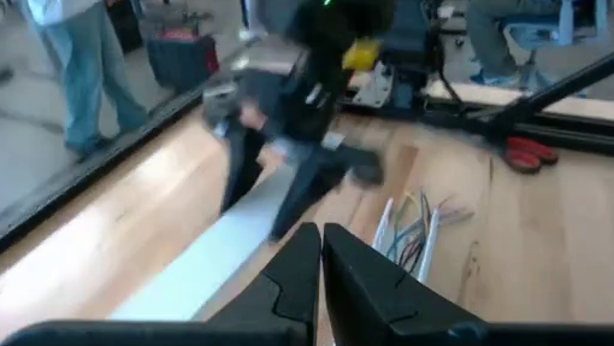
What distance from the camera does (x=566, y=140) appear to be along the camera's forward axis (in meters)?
0.575

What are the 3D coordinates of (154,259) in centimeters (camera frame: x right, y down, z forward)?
(-17.3, 9.8, 42.9)

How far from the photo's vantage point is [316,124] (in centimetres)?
33.9

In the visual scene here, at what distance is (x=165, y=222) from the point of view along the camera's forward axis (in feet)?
1.573

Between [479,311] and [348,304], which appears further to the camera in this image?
[479,311]

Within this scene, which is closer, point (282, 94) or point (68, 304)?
point (282, 94)

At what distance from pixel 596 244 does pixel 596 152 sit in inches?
7.52

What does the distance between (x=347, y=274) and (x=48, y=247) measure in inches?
19.48

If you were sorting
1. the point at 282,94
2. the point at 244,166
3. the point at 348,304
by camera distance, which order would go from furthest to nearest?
the point at 244,166, the point at 282,94, the point at 348,304

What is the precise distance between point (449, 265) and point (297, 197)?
0.195 m

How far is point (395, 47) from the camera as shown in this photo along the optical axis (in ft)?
1.907

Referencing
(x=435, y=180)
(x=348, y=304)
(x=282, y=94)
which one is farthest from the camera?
(x=435, y=180)

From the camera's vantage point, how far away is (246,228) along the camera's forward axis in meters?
0.315

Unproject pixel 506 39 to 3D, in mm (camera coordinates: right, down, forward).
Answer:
(1155, -778, 2339)

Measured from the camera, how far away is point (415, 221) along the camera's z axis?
18.55 inches

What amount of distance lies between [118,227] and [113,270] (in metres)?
0.072

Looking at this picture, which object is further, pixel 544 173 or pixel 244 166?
pixel 544 173

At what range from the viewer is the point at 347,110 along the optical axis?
0.690 metres

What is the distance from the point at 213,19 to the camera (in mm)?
4080

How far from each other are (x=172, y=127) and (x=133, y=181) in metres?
0.158

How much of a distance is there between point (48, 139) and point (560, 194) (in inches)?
120.36

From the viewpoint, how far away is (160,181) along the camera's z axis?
549mm

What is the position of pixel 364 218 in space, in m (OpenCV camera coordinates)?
(0.068, 0.055, 0.474)
